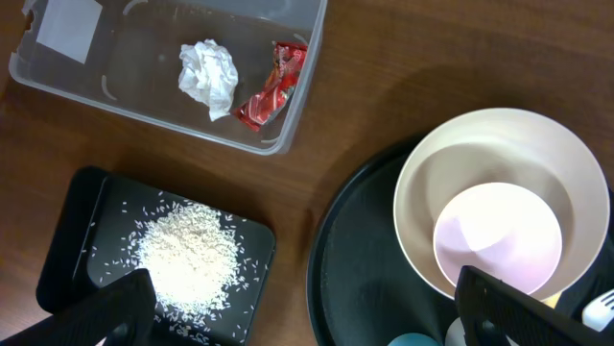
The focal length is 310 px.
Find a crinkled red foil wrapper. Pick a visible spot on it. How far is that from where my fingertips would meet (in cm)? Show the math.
Where the fingertips would meet: pixel (305, 284), depth ≈ 9.5 cm
Crinkled red foil wrapper: pixel (256, 111), depth ≈ 37.1 cm
Ahead = object depth − fingertip depth = 37.1 − 9.5 = 27.6 cm
Right of the fingertips ≈ -6.0 cm
Down from the fingertips ≈ -10.8 cm
Distance = √(ahead² + right² + down²) = √(27.6² + (-6.0)² + (-10.8)²) = 30.2 cm
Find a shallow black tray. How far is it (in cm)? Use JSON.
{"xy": [97, 219], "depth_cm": 41.2}
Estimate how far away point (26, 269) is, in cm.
42.4
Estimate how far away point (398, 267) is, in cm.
36.9
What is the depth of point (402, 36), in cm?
38.8
